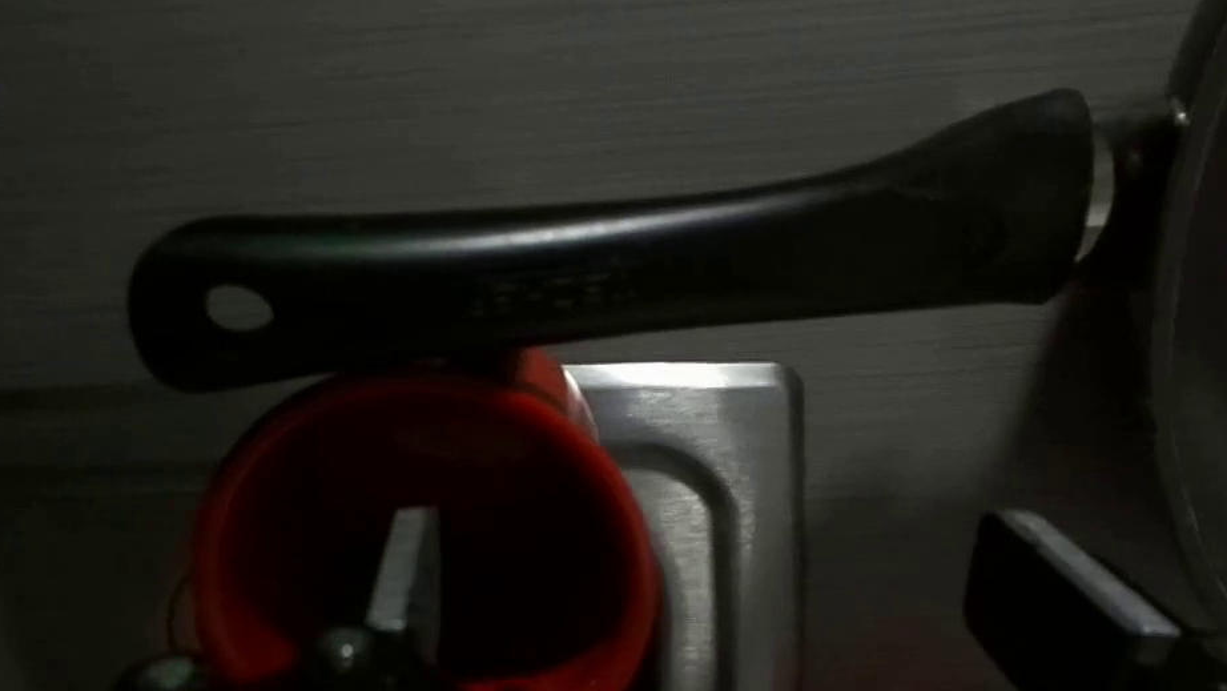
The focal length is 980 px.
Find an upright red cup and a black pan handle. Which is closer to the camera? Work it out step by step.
Upright red cup: at (495, 527), depth ≈ 21.5 cm
Black pan handle: at (596, 270), depth ≈ 17.0 cm
Depths: 17.0 < 21.5
Closer: black pan handle
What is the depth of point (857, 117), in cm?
23.5
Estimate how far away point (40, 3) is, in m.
0.228
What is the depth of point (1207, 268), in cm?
24.1
